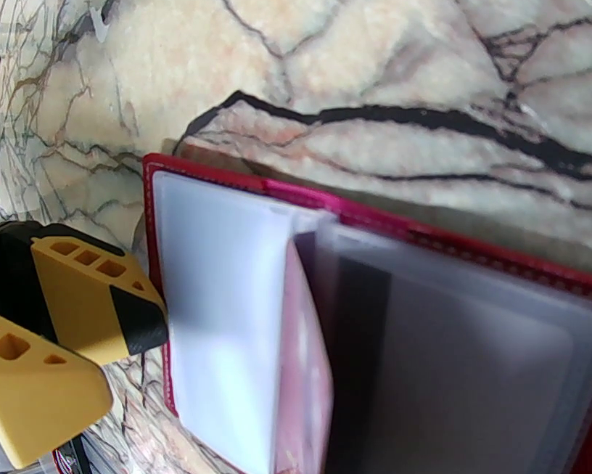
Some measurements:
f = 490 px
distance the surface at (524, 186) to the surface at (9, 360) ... 14 centimetres.
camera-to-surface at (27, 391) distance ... 11 centimetres.
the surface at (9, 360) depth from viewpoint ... 12 centimetres.
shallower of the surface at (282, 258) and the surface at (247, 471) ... The surface at (282, 258).
